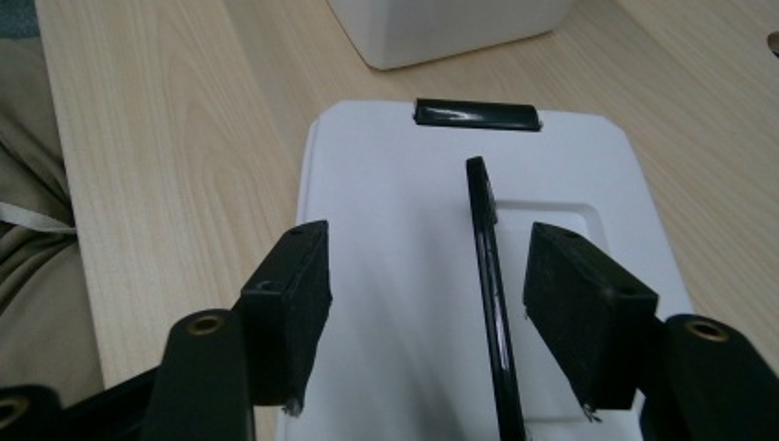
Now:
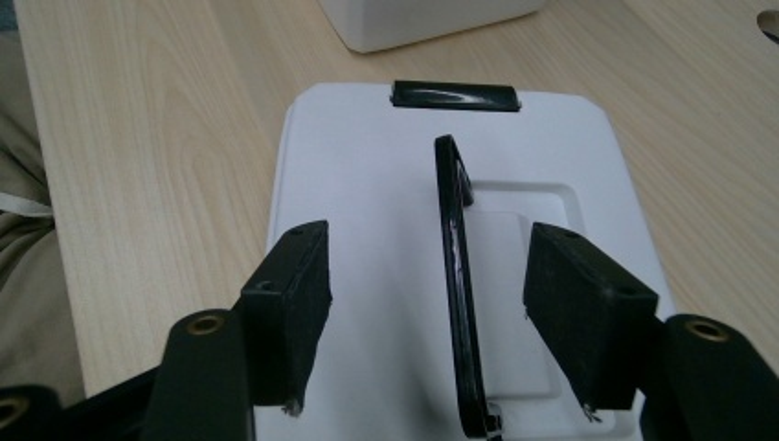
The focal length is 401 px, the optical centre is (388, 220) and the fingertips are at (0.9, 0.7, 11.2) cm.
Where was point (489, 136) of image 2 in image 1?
[513, 156]
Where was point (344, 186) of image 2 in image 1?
[369, 203]
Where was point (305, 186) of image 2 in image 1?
[330, 203]
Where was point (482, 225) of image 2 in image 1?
[508, 243]
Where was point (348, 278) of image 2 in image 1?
[367, 285]
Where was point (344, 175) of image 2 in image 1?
[369, 192]
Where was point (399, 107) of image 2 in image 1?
[423, 125]
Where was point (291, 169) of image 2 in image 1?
[316, 186]
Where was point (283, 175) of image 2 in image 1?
[308, 192]
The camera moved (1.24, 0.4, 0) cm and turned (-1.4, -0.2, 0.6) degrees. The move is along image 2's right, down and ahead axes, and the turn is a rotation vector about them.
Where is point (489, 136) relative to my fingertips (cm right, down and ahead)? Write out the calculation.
In image 1: (513, 156)
Lens distortion: small
Corrected for the turn = (513, 156) rotated by (1.4, 0.2, -0.6) degrees = (514, 145)
Parallax in x = 514 - 489 = 25 px
Pixels from centre = 514 - 388 = 126 px
Depth = (focal length × move right - pixels from centre × move ahead) / parallax = (401 × 1.24 - 126 × 0) / 25 = (497.24 - 0) / 25 = 497.24 / 25 = 19.9 cm
Right of the camera = (x - centre x) × depth / focal length = (489 - 388) × 19.9 / 401 = 5.0 cm
Down from the camera = (y - centre y) × depth / focal length = (136 - 220) × 19.9 / 401 = -4.2 cm
Offset = (right, down, depth) - fingertips = (5.0, -4.2, 19.9) - (0.9, 0.7, 11.2) = (4.1, -4.9, 8.7) cm
Between the fingers? no
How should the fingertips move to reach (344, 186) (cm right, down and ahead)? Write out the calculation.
In image 1: (369, 203)
Lens distortion: small
Corrected for the turn = (369, 203) rotated by (1.4, 0.2, -0.6) degrees = (370, 193)
Parallax in x = 370 - 344 = 26 px
Pixels from centre = 370 - 388 = -18 px
Depth = (focal length × move right - pixels from centre × move ahead) / parallax = (401 × 1.24 - (-18) × 0) / 26 = (497.24 - 0) / 26 = 497.24 / 26 = 19.1 cm
Right of the camera = (x - centre x) × depth / focal length = (344 - 388) × 19.1 / 401 = -2.1 cm
Down from the camera = (y - centre y) × depth / focal length = (186 - 220) × 19.1 / 401 = -1.6 cm
Offset = (right, down, depth) - fingertips = (-2.1, -1.6, 19.1) - (0.9, 0.7, 11.2) = (-3.0, -2.3, 7.9) cm
Between the fingers? no
